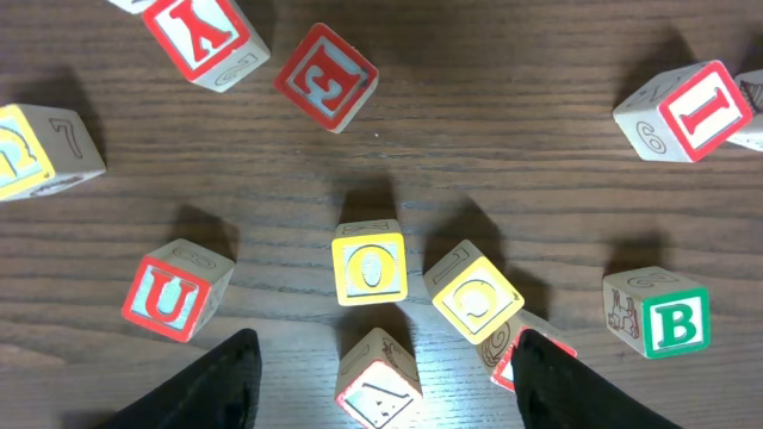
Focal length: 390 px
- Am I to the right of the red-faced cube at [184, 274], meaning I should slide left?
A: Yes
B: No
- A: Yes
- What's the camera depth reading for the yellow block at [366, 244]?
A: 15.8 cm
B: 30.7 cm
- A: 15.8 cm
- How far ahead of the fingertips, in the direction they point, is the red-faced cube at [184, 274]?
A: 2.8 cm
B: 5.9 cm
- B: 5.9 cm
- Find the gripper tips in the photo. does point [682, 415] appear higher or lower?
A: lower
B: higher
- A: lower
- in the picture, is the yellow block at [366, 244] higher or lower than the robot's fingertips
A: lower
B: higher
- B: higher
